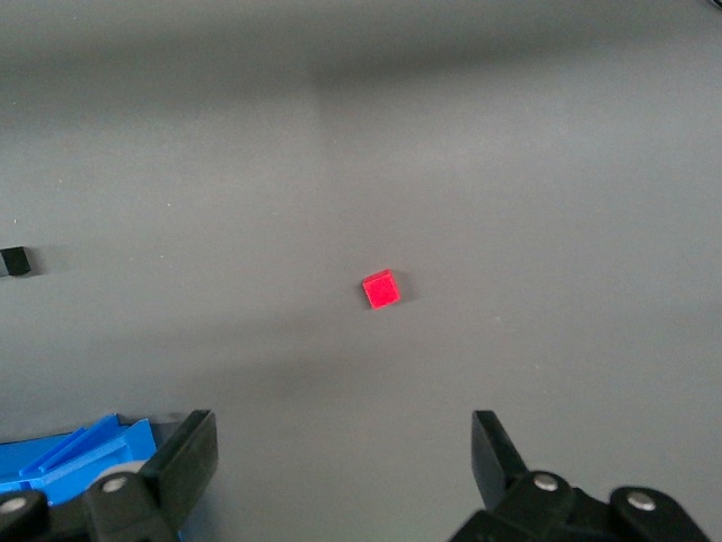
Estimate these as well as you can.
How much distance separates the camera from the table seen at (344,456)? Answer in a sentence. I'd say 0.627 meters.
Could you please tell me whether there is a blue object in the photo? Yes, there is a blue object at the lower left.
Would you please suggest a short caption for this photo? Gripper above a sparse grey surface
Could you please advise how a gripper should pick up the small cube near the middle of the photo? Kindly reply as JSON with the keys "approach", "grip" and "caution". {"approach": "Come down from above with the jaws open and aligned to two opposite sides of the cube", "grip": "Close gently on the two opposite faces", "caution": "Avoid pressing down hard on the surface beneath it"}
